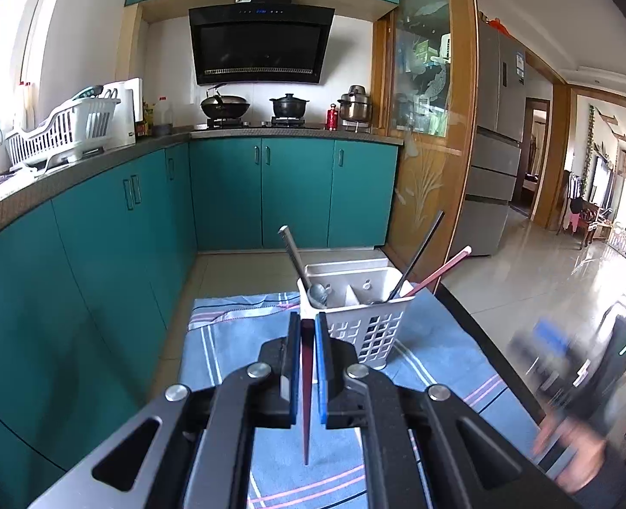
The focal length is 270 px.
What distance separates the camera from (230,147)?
1.337m

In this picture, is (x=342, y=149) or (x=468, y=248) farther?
(x=342, y=149)

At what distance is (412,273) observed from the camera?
1.501 m

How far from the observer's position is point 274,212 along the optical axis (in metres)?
1.574

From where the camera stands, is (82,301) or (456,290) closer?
(82,301)

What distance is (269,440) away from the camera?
278 millimetres

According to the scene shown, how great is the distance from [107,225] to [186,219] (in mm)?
803

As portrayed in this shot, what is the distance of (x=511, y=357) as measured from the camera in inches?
37.93

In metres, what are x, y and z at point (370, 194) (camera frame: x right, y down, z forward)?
(0.369, -0.382, 1.630)

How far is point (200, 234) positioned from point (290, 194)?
0.615 meters

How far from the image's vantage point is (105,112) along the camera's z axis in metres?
0.527

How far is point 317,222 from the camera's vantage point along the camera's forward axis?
1659 mm

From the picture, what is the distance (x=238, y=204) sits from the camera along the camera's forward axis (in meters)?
1.505

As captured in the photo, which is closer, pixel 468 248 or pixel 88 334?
pixel 468 248

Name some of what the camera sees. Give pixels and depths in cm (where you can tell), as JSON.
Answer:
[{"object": "black chopstick", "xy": [419, 252]}, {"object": "pink-red chopstick", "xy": [442, 268], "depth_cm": 28.3}, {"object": "blue striped cloth", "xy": [229, 349], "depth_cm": 40.9}, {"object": "white slotted utensil caddy", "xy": [362, 319], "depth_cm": 31.5}, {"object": "metal spoon", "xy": [296, 258], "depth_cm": 32.3}, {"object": "tiled floor", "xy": [534, 280]}]

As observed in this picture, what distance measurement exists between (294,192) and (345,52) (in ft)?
4.069

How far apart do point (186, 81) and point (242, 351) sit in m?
1.924

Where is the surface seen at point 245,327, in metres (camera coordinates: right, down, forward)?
(-0.121, 0.132, 0.457)
